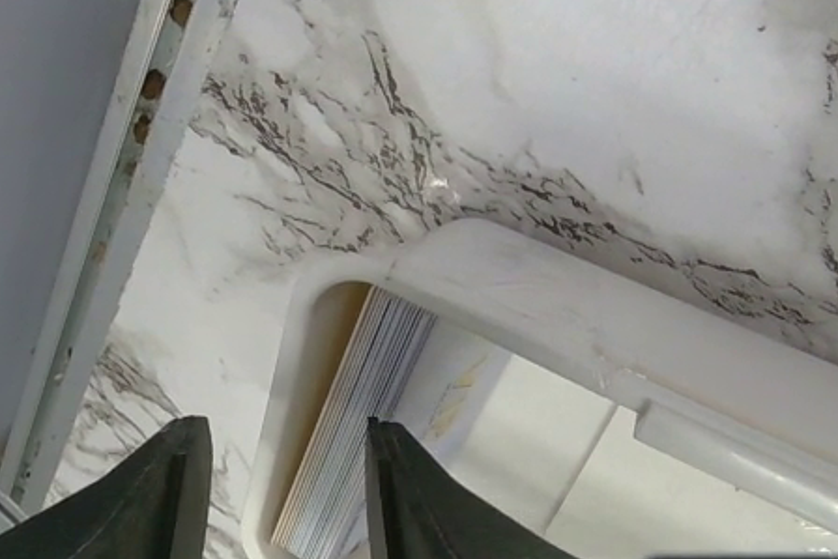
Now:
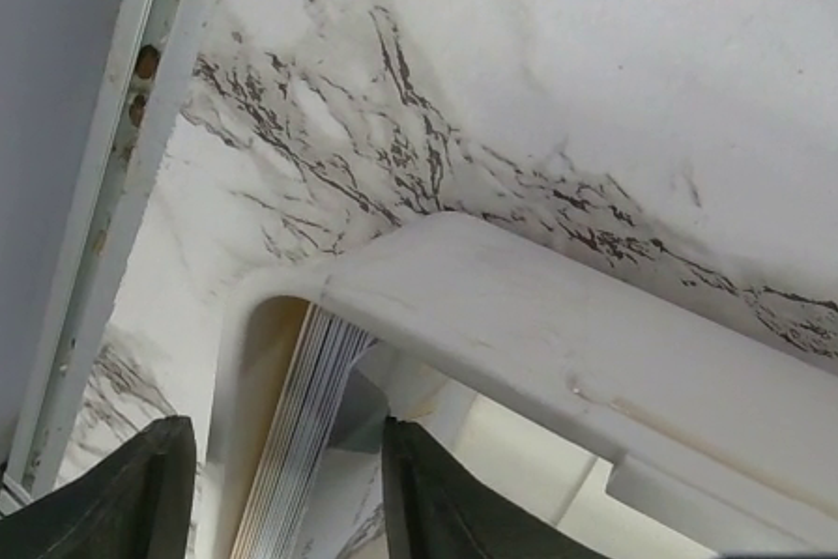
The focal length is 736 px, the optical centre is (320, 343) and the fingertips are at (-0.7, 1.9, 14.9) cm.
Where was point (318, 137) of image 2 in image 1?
[316, 144]
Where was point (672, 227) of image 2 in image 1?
[621, 212]
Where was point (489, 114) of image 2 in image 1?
[465, 121]
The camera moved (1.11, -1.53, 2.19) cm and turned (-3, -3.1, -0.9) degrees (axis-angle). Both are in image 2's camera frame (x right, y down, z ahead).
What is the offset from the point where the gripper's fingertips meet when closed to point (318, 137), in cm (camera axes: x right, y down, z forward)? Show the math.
Same point in image 1: (316, 144)
Lens distortion: small
With the camera's turn undone = (316, 144) rotated by (3, 3.1, 0.9) degrees = (360, 102)
Parallax in x = 360 - 318 = 42 px
Pixels from centre = 360 - 320 = 40 px
Depth = (focal length * move right - pixels from centre * move ahead) / parallax = (736 * 1.11 - 40 * 2.19) / 42 = (816.96 - 87.6) / 42 = 729.36 / 42 = 17.4 cm
Right of the camera = (x - centre x) * depth / focal length = (318 - 320) * 17.4 / 736 = 0.0 cm
Down from the camera = (y - centre y) * depth / focal length = (137 - 343) * 17.4 / 736 = -4.9 cm
From the fingertips = (right, down, depth) - fingertips = (0.0, -4.9, 17.4) - (-0.7, 1.9, 14.9) = (0.7, -6.8, 2.5) cm
Between the fingers? no
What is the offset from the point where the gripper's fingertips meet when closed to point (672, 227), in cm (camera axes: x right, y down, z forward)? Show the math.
Same point in image 1: (621, 212)
Lens distortion: small
With the camera's turn undone = (621, 212) rotated by (3, 3.1, 0.9) degrees = (675, 173)
Parallax in y = 173 - 227 = -54 px
Pixels from centre = 173 - 343 = -170 px
Depth = (focal length * move down - pixels from centre * move ahead) / parallax = (736 * (-1.53) - (-170) * 2.19) / (-54) = (-1126.08 - (-372.3)) / (-54) = -753.78 / (-54) = 14.0 cm
Right of the camera = (x - centre x) * depth / focal length = (672 - 320) * 14.0 / 736 = 6.7 cm
Down from the camera = (y - centre y) * depth / focal length = (227 - 343) * 14.0 / 736 = -2.2 cm
From the fingertips = (right, down, depth) - fingertips = (6.7, -2.2, 14.0) - (-0.7, 1.9, 14.9) = (7.4, -4.1, -0.9) cm
Between the fingers? no
